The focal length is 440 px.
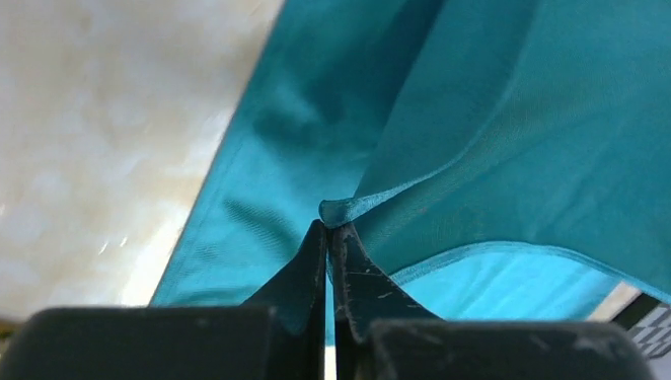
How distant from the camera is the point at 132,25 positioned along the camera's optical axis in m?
0.132

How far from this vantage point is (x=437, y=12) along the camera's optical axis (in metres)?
0.174

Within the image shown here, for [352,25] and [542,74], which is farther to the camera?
[542,74]

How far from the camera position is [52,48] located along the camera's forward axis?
0.418ft

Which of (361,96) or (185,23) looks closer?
(185,23)

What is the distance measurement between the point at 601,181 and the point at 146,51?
304 millimetres

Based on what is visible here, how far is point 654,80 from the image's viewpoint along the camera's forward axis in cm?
26.2

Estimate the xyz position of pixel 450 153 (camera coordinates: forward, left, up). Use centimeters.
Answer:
(21.5, -5.6, 1.8)

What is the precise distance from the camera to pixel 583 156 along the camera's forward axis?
284 millimetres

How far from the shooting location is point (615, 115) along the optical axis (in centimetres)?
27.0

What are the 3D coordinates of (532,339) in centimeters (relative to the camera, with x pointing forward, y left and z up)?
(3.2, -1.4, -1.1)

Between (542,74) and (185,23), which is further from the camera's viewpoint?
(542,74)

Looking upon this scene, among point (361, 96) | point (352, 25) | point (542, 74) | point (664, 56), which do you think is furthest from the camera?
point (664, 56)

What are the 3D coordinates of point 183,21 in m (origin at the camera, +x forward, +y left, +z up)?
(0.137, 0.048, 0.054)

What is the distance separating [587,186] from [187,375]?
1.094ft

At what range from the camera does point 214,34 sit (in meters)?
0.143

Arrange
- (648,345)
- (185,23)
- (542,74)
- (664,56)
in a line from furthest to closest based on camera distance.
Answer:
(648,345) > (664,56) > (542,74) > (185,23)

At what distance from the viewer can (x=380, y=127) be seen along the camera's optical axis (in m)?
0.196

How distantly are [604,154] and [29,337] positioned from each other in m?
0.331

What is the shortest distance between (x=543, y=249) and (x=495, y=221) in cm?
7.0

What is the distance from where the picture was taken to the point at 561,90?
0.770ft

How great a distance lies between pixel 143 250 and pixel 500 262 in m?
0.249

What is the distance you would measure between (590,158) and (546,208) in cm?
4.3
